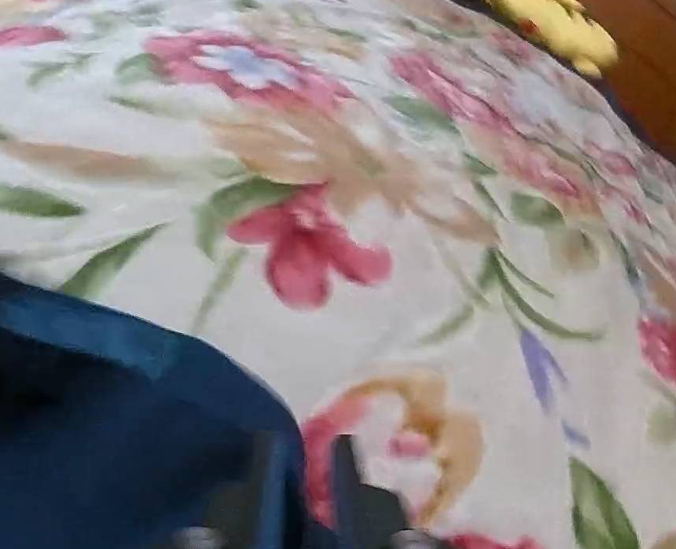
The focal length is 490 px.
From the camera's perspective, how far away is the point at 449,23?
3.462ft

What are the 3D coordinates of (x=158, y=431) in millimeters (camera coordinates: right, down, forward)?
(-65, 56, 160)

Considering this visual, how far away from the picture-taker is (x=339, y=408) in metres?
0.219

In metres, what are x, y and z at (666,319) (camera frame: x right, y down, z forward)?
(0.355, 0.038, 0.432)

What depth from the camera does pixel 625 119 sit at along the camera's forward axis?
116.1cm

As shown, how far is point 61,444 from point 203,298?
0.346ft

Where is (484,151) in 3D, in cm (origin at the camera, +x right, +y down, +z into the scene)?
(16.9, -14.4, 53.0)

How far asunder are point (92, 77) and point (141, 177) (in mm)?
147

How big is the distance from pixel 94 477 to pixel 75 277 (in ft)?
0.349

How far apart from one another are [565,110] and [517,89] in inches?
5.79

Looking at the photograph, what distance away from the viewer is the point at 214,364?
0.630 ft

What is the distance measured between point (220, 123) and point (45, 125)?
0.131 meters

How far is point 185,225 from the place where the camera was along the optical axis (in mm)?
261

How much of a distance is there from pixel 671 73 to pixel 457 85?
3.610ft

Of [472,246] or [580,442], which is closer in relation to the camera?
[580,442]

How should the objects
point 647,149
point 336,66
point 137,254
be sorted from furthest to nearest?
point 647,149 > point 336,66 > point 137,254

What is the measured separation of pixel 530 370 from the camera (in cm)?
29.1

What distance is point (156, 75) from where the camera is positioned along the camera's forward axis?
37.2cm

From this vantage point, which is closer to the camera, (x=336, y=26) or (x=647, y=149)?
(x=336, y=26)

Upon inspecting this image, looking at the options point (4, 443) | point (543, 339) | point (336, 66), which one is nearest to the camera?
point (4, 443)

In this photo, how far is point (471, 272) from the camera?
335 millimetres

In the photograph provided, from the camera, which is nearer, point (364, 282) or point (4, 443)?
point (4, 443)

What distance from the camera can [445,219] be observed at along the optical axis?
0.369m
